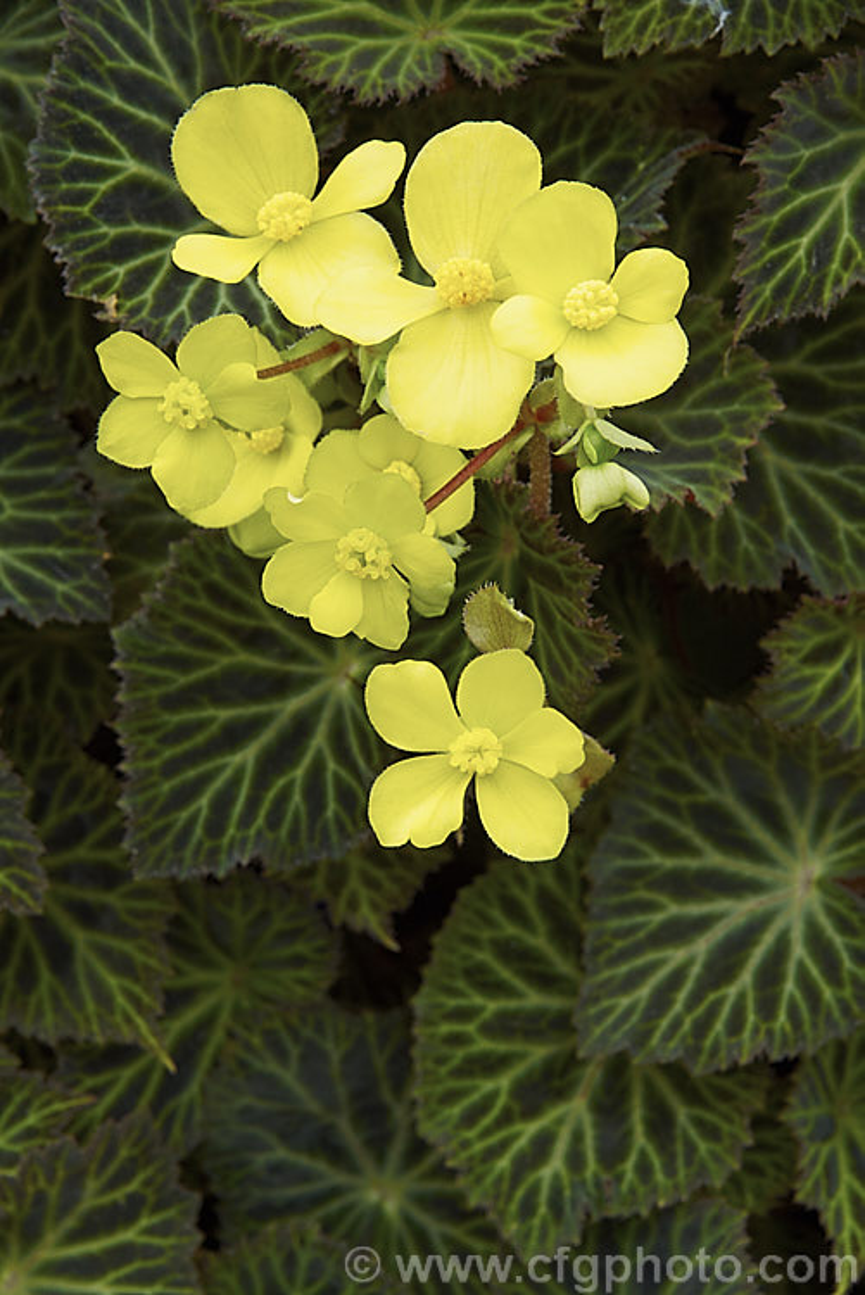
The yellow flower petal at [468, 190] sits 297mm from the camera.
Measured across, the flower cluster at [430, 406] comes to 92mm.
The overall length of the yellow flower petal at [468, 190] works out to 25mm.
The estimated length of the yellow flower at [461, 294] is 48mm.
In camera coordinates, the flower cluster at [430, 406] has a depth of 291mm.
